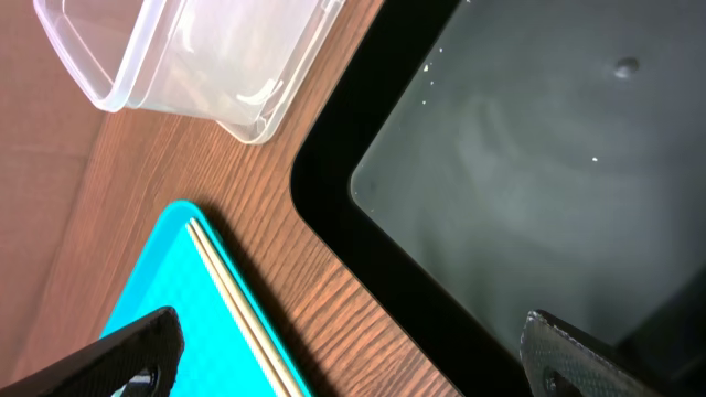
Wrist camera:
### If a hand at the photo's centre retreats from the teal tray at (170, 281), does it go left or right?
Right

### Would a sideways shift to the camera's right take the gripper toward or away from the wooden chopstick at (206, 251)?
Away from

